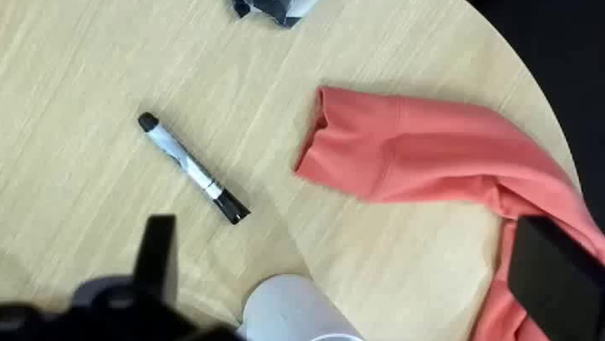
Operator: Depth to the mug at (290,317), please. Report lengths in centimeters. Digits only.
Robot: 52.3
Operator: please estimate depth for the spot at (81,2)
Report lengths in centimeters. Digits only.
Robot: 47.5
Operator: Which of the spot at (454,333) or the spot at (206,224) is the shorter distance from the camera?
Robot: spot at (206,224)
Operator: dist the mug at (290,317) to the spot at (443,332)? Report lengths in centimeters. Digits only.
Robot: 25.4
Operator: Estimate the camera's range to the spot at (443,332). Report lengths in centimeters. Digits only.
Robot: 70.9
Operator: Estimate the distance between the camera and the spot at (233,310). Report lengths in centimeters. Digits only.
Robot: 60.2
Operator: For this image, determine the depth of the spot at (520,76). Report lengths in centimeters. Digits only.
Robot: 64.0
